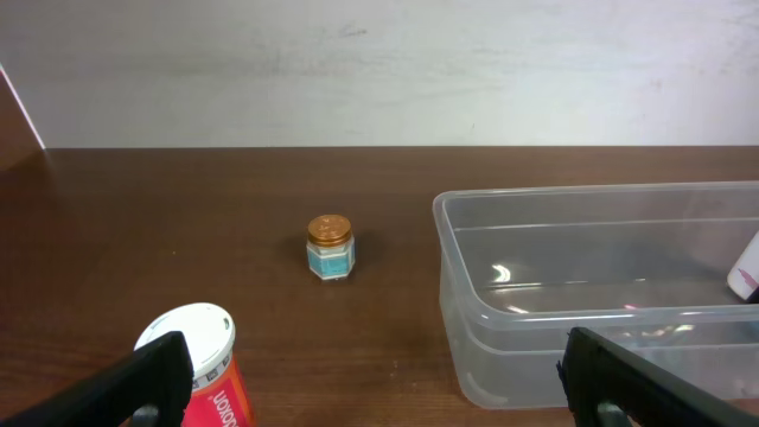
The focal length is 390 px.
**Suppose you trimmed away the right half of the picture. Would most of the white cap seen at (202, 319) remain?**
Yes

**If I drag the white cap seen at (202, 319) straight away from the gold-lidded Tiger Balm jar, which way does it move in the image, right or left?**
Left

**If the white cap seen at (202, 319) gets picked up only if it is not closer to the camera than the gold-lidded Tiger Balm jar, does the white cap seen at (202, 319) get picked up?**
No

